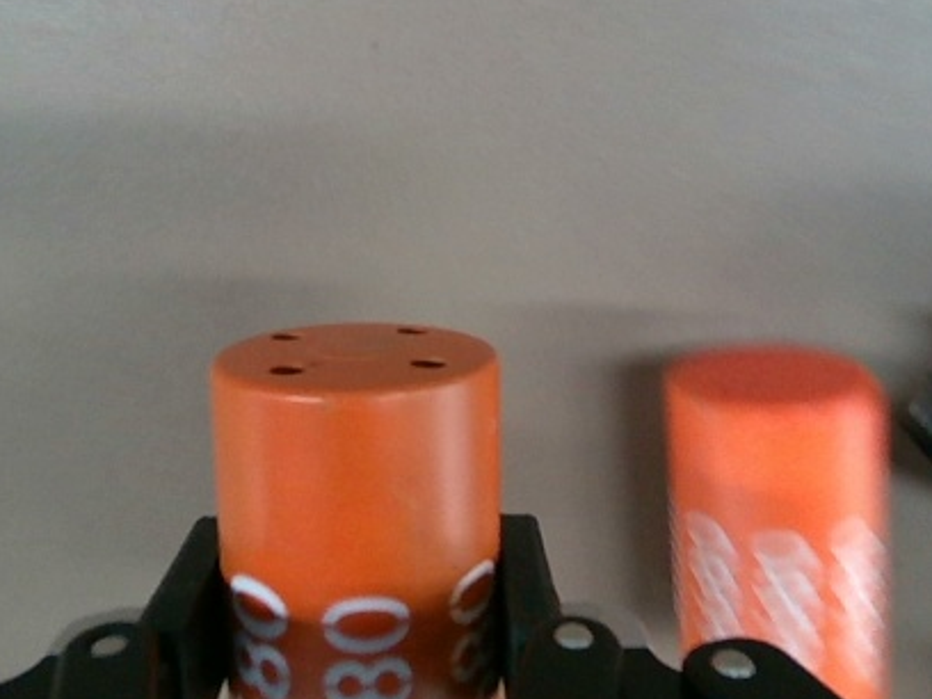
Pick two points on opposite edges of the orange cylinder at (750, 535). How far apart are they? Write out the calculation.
True size ~ 4.7 cm
Opposite edges: (672, 535), (885, 535)
Size in pixels = 885 - 672 = 213 px
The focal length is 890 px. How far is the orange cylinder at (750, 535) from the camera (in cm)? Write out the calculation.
Depth = focal length * true size / size in pixels = 890 * 4.7 / 213 = 19.6 cm
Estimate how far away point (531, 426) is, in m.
0.233
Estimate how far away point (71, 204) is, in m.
0.232
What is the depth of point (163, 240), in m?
0.232
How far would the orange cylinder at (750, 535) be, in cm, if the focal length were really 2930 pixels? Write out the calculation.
Depth = focal length * true size / size in pixels = 2930 * 4.7 / 213 = 64.7 cm
